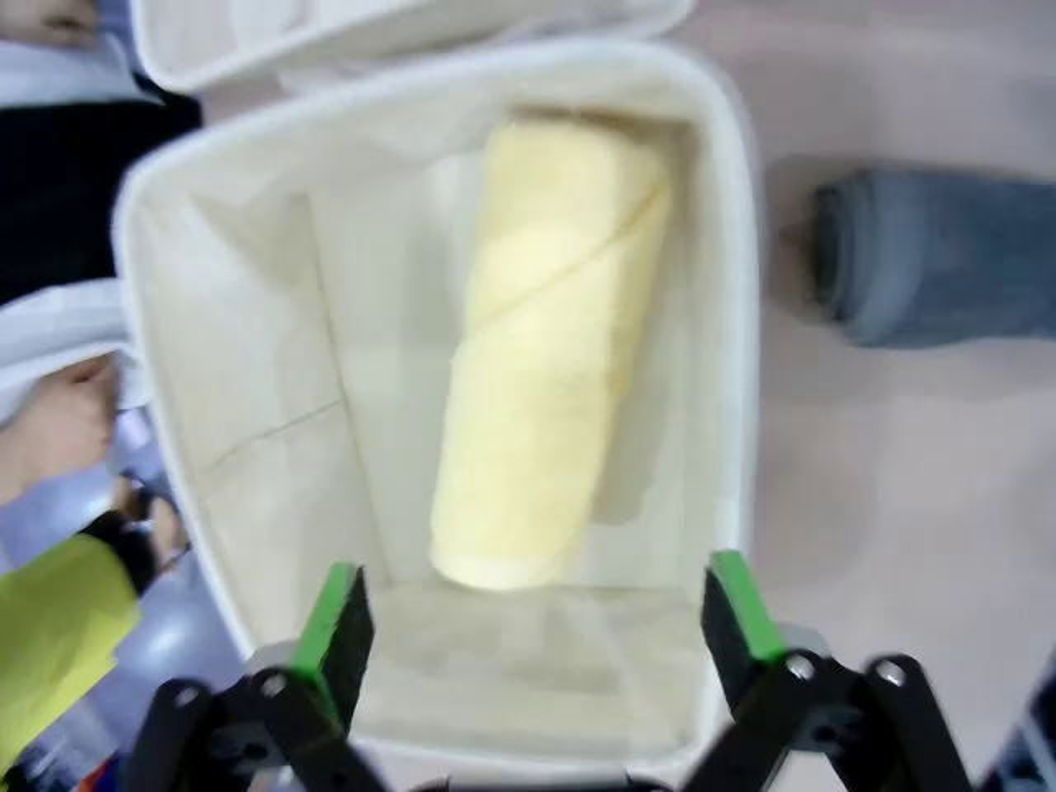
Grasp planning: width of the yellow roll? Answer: I'd say 7.2 centimeters.
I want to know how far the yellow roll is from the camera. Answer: Around 21.0 centimeters.
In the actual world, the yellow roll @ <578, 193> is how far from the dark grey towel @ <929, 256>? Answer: Around 14.1 centimeters, point to point.
